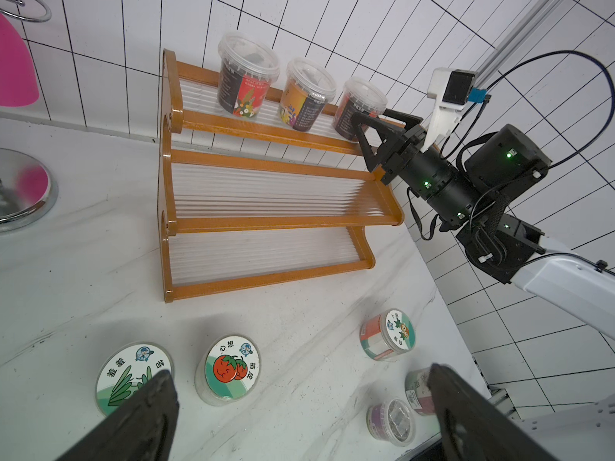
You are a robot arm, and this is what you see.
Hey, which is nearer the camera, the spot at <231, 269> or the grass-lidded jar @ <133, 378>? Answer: The grass-lidded jar @ <133, 378>
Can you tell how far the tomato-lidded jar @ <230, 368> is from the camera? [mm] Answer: 351 mm
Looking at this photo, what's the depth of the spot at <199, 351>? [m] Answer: 0.416 m
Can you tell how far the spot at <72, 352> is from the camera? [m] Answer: 0.343 m
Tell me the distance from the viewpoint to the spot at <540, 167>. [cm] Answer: 27.2 cm
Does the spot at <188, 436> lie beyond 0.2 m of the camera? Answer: Yes
